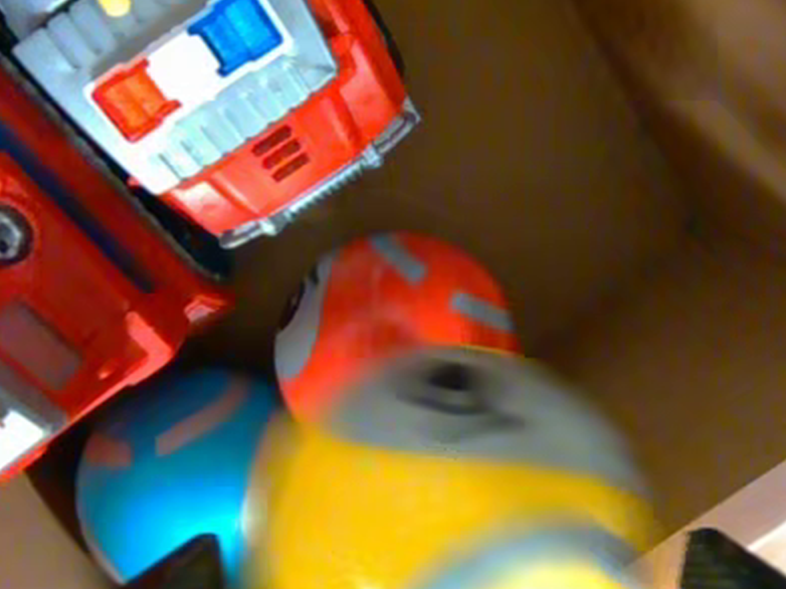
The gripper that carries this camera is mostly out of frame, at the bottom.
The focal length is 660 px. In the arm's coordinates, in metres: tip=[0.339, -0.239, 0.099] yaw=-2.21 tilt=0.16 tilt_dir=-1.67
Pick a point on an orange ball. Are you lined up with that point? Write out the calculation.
Orange ball: pixel (401, 294)
Going straight down, the gripper lands at: (455, 565)
Offset right in the picture ≈ -0.005 m
Offset up in the picture ≈ 0.024 m
Picture right, in the arm's axes = (cos(yaw), sin(yaw)) = (cos(-2.21), sin(-2.21)) = (-0.597, -0.803)
Picture up, in the arm's axes = (-sin(yaw), cos(yaw)) = (0.803, -0.597)
Move = offset right × picture right + offset up × picture up = -0.005 × (-0.597, -0.803) + 0.024 × (0.803, -0.597) = (0.022, -0.010) m
Goal = tip + move = (0.339, -0.239) + (0.022, -0.010) = (0.361, -0.249) m
Length of the move = √(0.022² + (-0.010)²) = 0.024 m
Lined up (within 0.02 m)? 0.024 ≥ 0.02, so no
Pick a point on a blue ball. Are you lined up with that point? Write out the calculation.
Blue ball: pixel (163, 477)
Going straight down, the gripper lands at: (455, 565)
Offset right in the picture ≈ -0.058 m
Offset up in the picture ≈ -0.017 m (measured in the arm's xy plane; from this camera angle, the point appears above the landing spot)
Picture right, in the arm's axes = (cos(yaw), sin(yaw)) = (cos(-2.21), sin(-2.21)) = (-0.597, -0.803)
Picture up, in the arm's axes = (-sin(yaw), cos(yaw)) = (0.803, -0.597)
Move = offset right × picture right + offset up × picture up = -0.058 × (-0.597, -0.803) + (-0.017) × (0.803, -0.597) = (0.021, 0.057) m
Goal = tip + move = (0.339, -0.239) + (0.021, 0.057) = (0.360, -0.182) m
Length of the move = √(0.021² + 0.057²) = 0.061 m
Lined up (within 0.02 m)? 0.061 ≥ 0.02, so no
